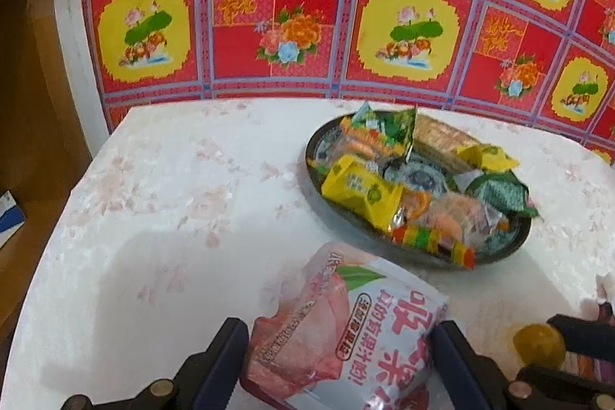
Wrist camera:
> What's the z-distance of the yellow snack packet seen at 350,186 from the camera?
Approximately 182 millimetres.
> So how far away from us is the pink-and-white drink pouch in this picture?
The camera is 99 millimetres from the pink-and-white drink pouch.
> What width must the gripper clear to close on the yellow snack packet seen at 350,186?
Maybe 26 millimetres.
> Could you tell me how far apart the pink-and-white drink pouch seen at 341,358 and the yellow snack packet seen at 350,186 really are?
It's about 108 millimetres.
